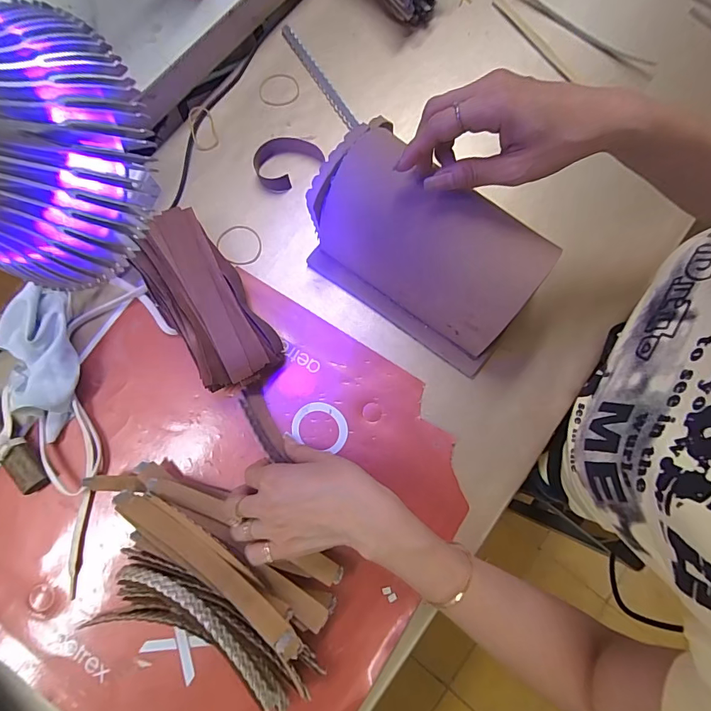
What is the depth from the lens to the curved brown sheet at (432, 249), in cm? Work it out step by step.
Edges: (315, 176), (516, 315)
Real size parallel to the image plane ≈ 22.3 cm
Size in pixels = √((516 - 315)² + (315 - 176)²) = 244 px
Focal length ≈ 410 px
Depth = focal length · real size / size in pixels = 410 · 22.3 / 244 = 37.5 cm
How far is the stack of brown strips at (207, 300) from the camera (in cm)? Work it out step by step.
Edges: (155, 216), (255, 383)
Real size parallel to the image plane ≈ 19.2 cm
Size in pixels = √((255 - 155)² + (383 - 216)²) = 195 px
Depth = focal length · real size / size in pixels = 410 · 19.2 / 195 = 40.4 cm
